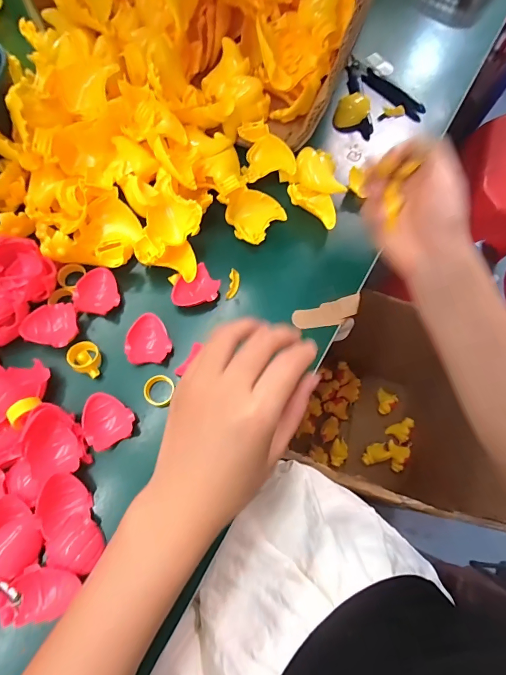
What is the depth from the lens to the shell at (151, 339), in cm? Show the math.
Edge pixels: (148, 312), (148, 364)
True size across the view ≈ 4.6 cm
Size in the image = 364 - 312 = 52 px
Focal length ≈ 360 px
Distance from the camera = focal length * true size / size in the image = 360 * 4.6 / 52 = 31.8 cm
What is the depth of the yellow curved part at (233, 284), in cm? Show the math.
Edge pixels: (234, 269), (229, 299)
True size across the view ≈ 3.0 cm
Size in the image = sqrt((234 - 229)^2 + (299 - 269)^2) = 30 px
Distance from the camera = focal length * true size / size in the image = 360 * 3.0 / 30 = 36.0 cm
